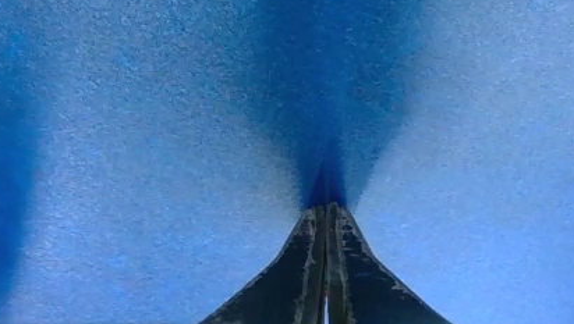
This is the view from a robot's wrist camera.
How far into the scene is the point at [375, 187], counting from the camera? 5.7 inches from the camera.
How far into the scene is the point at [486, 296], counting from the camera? 6.7 inches from the camera.
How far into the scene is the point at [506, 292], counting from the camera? 6.7 inches from the camera.
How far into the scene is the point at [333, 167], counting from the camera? 5.6 inches from the camera.
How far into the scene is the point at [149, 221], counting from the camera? 6.0 inches from the camera.
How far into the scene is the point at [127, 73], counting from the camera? 5.0 inches from the camera.
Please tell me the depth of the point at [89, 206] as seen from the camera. It's about 5.9 inches away.
